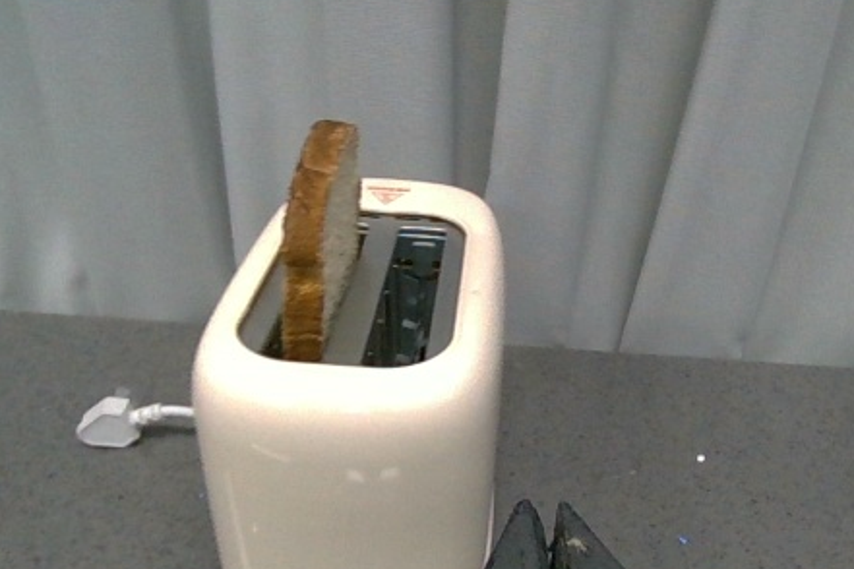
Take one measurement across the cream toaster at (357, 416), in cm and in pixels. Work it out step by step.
Real span ≈ 12.3 cm
Endpoints: (195, 407), (497, 424)
Span in the image = √((497 - 195)² + (424 - 407)²) = 302 px
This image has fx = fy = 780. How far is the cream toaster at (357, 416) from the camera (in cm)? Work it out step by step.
Distance from the camera = focal length × real span / span in the image = 780 × 12.3 / 302 = 31.8 cm
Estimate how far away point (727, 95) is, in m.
0.496
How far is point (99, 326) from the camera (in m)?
0.626
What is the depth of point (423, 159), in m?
0.538
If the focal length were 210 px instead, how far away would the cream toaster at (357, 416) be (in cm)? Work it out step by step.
Distance from the camera = focal length × real span / span in the image = 210 × 12.3 / 302 = 8.6 cm
